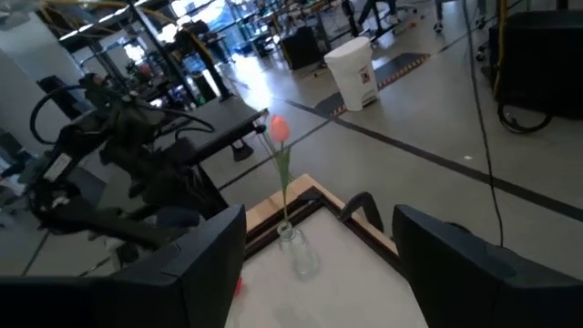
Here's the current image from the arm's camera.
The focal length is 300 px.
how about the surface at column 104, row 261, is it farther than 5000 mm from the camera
No
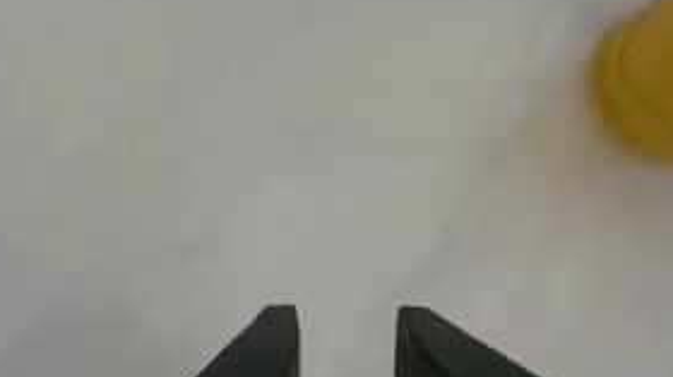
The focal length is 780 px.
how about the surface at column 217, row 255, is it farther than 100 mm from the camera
Yes
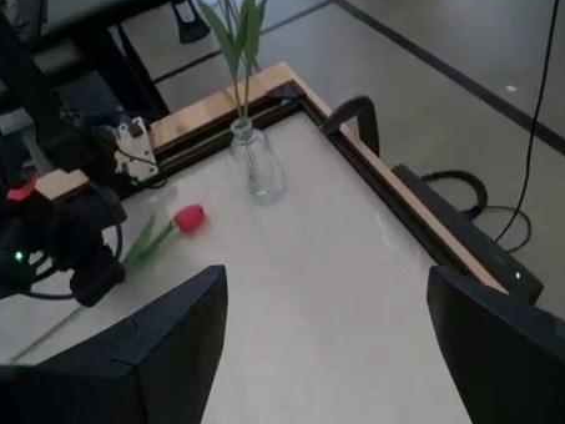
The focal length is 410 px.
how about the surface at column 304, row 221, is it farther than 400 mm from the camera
Yes
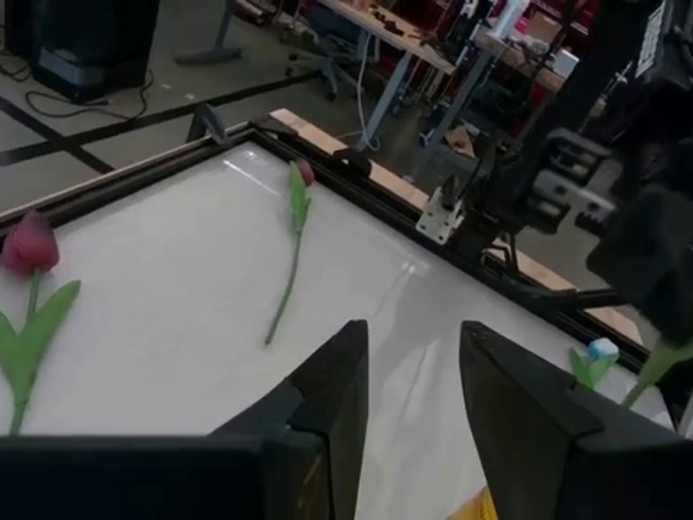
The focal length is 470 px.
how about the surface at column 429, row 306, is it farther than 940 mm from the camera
No
